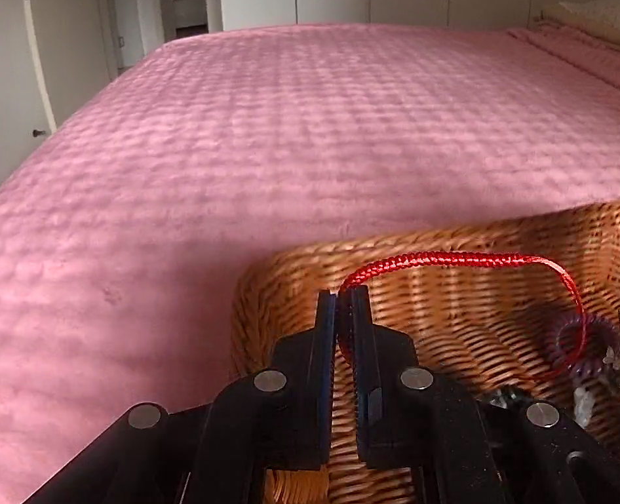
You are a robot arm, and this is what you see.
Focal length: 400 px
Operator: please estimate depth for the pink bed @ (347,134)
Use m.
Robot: 0.450 m.
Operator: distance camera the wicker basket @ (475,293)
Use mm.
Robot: 231 mm.
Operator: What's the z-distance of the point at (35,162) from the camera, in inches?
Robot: 18.1 in.
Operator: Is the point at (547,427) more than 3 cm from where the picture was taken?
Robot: Yes.
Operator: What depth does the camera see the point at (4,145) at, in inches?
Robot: 56.0 in.
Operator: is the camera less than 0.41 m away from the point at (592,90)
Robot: No.
